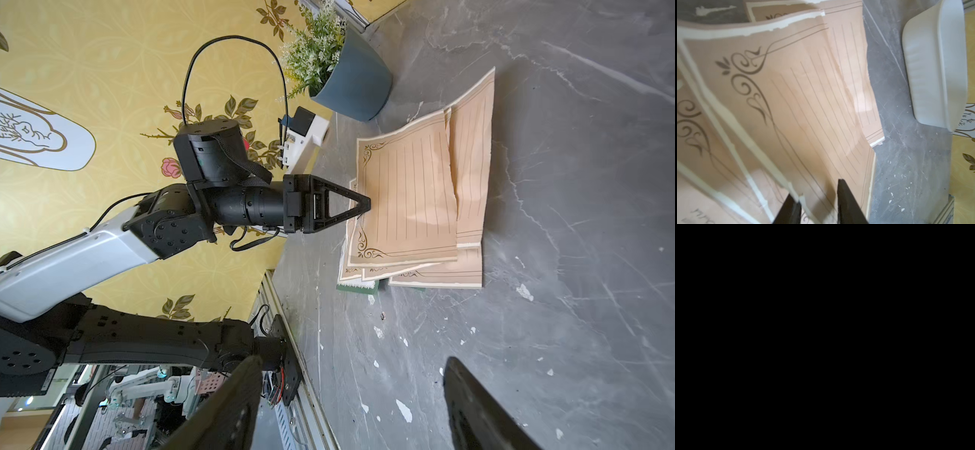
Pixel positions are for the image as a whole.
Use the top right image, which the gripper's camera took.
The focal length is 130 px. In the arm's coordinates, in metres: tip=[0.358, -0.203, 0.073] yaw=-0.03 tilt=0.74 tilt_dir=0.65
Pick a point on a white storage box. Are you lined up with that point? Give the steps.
White storage box: at (931, 63)
Where the gripper would land, going straight down: (786, 159)
Error right in the image ~ 0.251 m
Error up in the image ~ 0.125 m
Image right, in the arm's axes = (cos(yaw), sin(yaw)) = (cos(-0.03), sin(-0.03)) = (1.000, -0.030)
Image up, in the arm's axes = (-sin(yaw), cos(yaw)) = (0.030, 1.000)
Move = error right * image right + error up * image up = 0.251 * (1.000, -0.030) + 0.125 * (0.030, 1.000) = (0.255, 0.117) m
Target = tip + move = (0.358, -0.203) + (0.255, 0.117) = (0.613, -0.086) m
Length of the move = sqrt(0.255**2 + 0.117**2) = 0.281 m
Lined up (within 0.02 m)? 0.281 >= 0.02, so no
